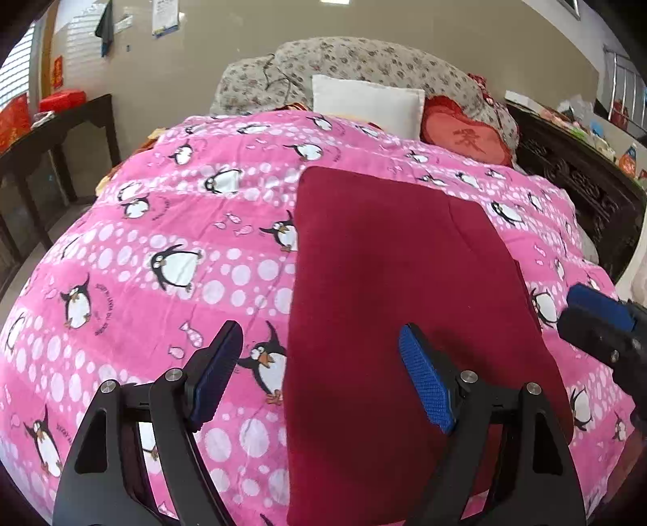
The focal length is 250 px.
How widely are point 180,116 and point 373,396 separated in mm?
1547

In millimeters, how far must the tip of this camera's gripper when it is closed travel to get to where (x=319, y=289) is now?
34

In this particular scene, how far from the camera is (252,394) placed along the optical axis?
0.469 ft

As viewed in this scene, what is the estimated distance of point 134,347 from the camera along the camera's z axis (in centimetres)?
14.6

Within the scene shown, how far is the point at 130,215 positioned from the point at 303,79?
0.84 metres

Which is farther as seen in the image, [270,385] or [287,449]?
[270,385]

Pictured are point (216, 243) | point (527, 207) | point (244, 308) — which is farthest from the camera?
point (527, 207)

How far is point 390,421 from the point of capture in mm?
113

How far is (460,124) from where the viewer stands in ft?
2.40

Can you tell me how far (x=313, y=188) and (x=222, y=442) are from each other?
220 mm

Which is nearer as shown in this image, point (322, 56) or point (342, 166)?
point (342, 166)

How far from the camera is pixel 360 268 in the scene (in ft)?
0.55

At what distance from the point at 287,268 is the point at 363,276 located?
3.31 inches

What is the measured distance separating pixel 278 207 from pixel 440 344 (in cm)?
21.9

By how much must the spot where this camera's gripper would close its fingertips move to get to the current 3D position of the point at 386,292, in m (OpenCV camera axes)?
(0.043, -0.017, 0.028)

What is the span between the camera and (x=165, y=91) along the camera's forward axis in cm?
94.4

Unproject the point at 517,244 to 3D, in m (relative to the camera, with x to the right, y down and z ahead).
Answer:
(0.265, -0.028, 0.258)

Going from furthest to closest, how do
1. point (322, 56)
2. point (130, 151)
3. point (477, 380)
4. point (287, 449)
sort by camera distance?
point (130, 151) → point (322, 56) → point (287, 449) → point (477, 380)

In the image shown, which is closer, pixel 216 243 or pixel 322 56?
pixel 216 243

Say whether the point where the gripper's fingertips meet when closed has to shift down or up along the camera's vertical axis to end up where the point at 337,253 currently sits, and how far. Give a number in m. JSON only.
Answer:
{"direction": "up", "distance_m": 0.043}

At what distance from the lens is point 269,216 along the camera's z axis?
0.877 ft

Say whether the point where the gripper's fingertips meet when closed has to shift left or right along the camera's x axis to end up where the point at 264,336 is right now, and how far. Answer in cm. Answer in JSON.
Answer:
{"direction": "left", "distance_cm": 4.0}

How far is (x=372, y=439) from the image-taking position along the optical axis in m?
0.11

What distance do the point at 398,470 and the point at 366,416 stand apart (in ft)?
0.13

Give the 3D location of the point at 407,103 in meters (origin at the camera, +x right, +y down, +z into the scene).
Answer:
(0.305, -0.568, 0.705)

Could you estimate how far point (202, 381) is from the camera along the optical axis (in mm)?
70

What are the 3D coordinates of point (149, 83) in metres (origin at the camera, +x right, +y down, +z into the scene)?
(-0.986, -1.052, 0.884)
